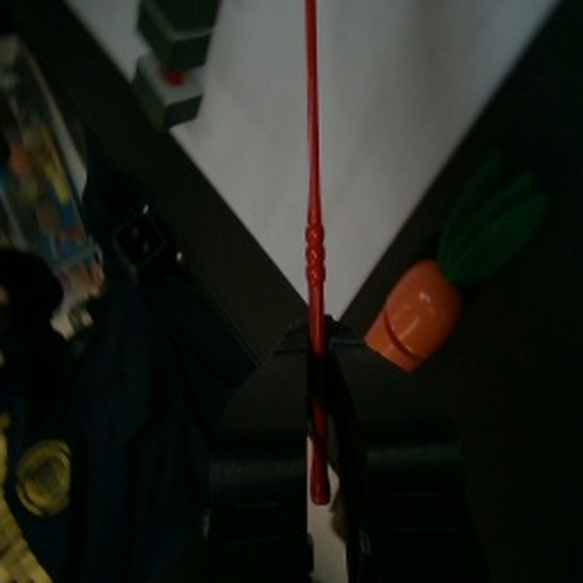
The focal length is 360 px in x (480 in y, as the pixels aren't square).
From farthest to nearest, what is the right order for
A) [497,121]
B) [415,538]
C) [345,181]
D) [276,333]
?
[276,333]
[345,181]
[497,121]
[415,538]

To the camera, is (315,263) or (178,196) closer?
(315,263)

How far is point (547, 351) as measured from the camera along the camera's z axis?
7.64 inches

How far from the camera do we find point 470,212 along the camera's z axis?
0.602 feet

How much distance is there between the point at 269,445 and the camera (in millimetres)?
73

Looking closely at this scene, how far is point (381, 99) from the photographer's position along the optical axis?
19.0 centimetres

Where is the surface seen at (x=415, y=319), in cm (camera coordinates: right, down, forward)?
(7.1, 1.2, 20.9)

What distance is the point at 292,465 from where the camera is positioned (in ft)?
0.232

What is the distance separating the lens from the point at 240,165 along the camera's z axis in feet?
0.878

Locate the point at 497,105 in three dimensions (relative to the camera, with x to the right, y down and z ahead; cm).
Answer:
(9.3, -6.4, 16.2)

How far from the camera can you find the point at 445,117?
0.177 meters

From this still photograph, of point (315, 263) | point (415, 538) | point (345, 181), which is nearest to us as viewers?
point (415, 538)

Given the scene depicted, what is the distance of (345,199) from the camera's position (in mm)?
229

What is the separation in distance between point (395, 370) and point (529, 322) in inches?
5.53

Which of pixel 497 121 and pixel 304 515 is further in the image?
pixel 497 121

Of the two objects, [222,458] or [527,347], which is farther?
[527,347]

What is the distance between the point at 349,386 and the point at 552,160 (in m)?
0.139

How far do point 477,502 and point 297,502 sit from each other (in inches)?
10.13

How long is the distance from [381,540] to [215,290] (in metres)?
0.308

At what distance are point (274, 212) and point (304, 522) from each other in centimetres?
21.4

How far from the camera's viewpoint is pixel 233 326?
367mm

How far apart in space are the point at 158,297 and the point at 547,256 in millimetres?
368

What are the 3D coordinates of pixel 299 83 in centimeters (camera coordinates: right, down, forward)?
(0.3, -9.5, 21.4)
